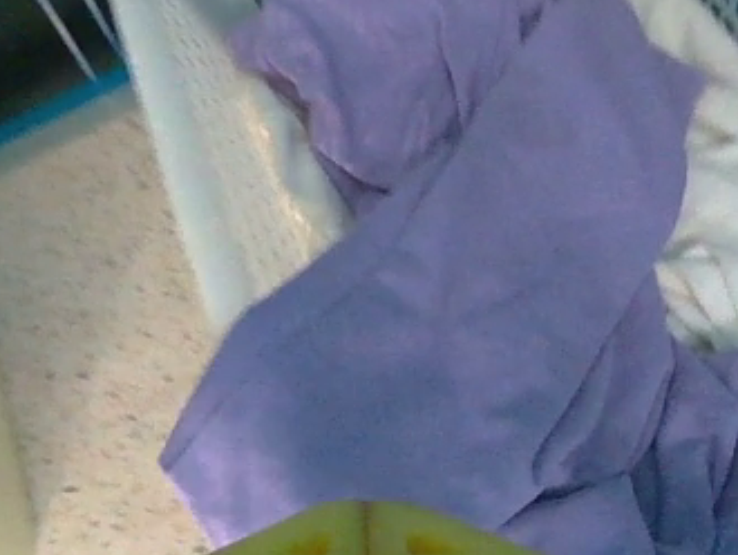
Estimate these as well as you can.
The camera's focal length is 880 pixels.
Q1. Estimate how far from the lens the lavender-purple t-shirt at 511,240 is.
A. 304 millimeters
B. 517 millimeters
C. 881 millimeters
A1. A

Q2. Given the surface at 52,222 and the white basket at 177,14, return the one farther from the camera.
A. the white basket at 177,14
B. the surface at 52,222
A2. B

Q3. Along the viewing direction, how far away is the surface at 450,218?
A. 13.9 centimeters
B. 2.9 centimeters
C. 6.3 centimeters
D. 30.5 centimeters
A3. D

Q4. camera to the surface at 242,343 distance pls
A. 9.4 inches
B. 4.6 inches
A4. A

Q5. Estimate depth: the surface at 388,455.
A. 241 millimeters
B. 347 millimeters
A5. A

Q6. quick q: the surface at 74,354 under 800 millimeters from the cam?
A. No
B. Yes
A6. B

